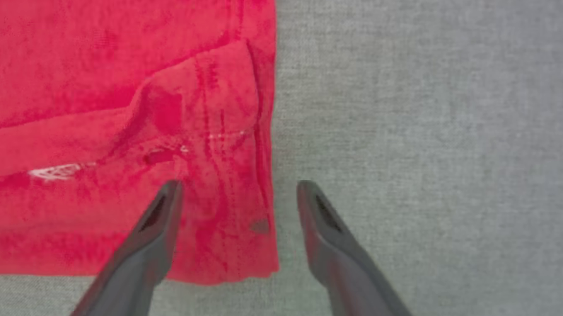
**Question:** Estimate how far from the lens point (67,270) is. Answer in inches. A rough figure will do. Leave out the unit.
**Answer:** 4

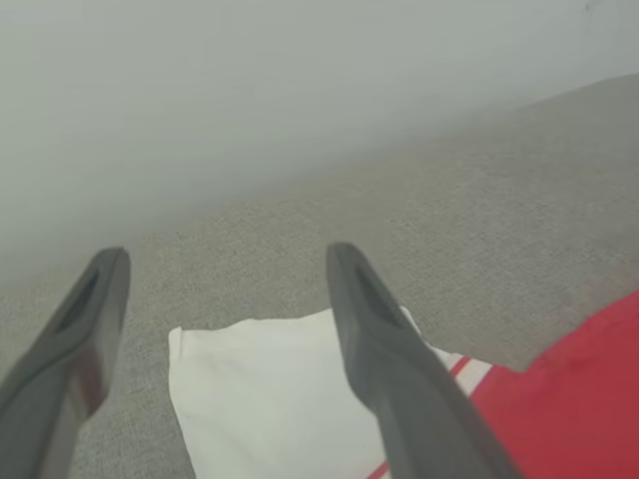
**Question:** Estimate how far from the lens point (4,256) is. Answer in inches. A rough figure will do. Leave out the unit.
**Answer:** 19

